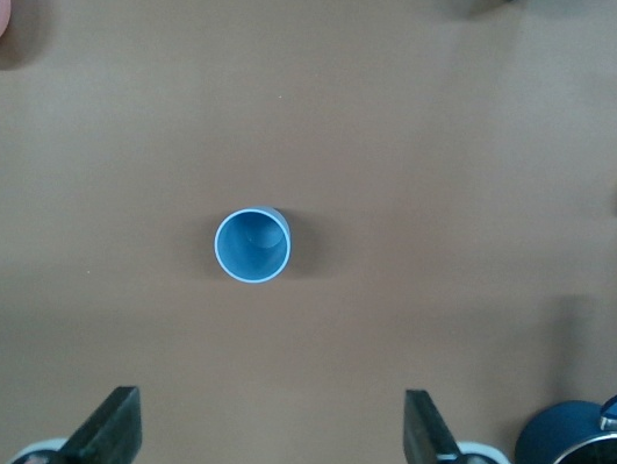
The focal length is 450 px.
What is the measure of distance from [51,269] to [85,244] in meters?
0.06

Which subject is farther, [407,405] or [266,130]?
[266,130]

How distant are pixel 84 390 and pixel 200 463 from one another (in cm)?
19.3

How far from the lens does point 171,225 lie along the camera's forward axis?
0.57m

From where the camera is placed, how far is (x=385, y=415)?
61.2 cm

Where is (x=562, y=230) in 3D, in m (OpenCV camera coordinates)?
(0.318, -0.001, 0.560)

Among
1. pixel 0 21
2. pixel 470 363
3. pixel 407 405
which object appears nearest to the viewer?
pixel 407 405

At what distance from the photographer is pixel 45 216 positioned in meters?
0.58

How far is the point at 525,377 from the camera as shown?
23.46 inches

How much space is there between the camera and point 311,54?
0.53 meters

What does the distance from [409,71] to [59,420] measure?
2.180 ft

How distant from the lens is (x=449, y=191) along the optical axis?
556mm

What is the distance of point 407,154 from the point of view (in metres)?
0.55

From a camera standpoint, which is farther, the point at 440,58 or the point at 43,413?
the point at 43,413

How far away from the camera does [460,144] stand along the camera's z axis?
545mm

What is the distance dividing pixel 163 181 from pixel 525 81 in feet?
1.49

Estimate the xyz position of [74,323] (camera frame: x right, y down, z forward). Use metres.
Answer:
(-0.316, 0.124, 0.601)

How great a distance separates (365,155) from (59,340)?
47.8 cm

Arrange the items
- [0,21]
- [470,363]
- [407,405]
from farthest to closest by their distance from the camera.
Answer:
[470,363], [0,21], [407,405]

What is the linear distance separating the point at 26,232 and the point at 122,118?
0.656 ft

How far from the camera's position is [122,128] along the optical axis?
553mm

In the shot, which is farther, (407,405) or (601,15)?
(601,15)

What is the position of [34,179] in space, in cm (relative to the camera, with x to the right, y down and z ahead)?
(-35.0, -6.7, 56.8)
